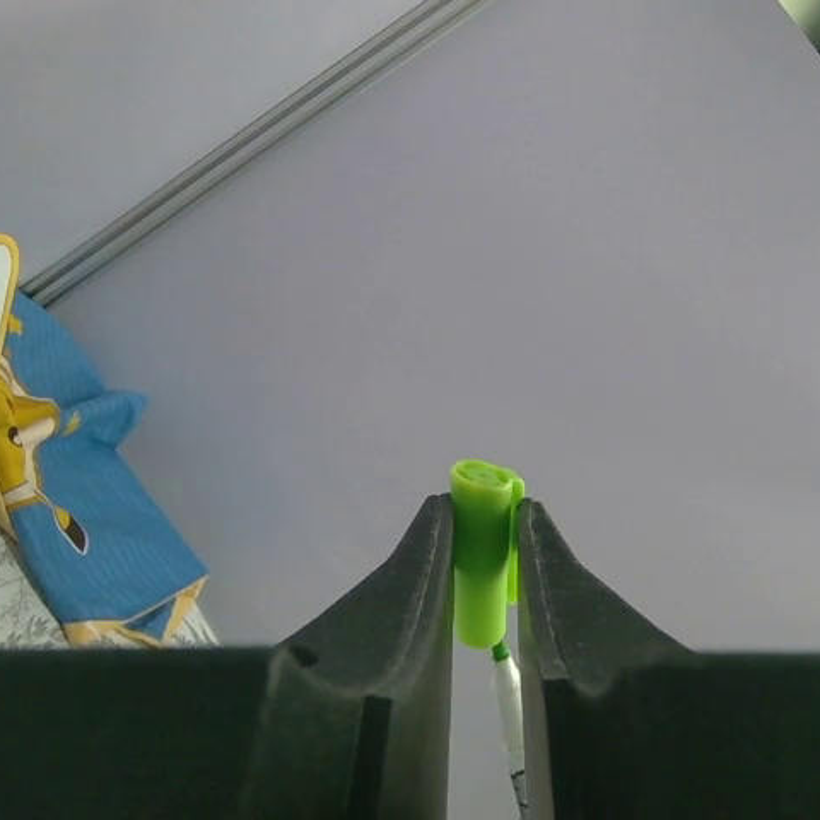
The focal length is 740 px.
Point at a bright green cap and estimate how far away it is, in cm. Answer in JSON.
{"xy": [489, 491], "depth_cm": 14.0}
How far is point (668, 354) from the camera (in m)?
0.845
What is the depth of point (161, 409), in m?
0.908
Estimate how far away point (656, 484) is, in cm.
84.3
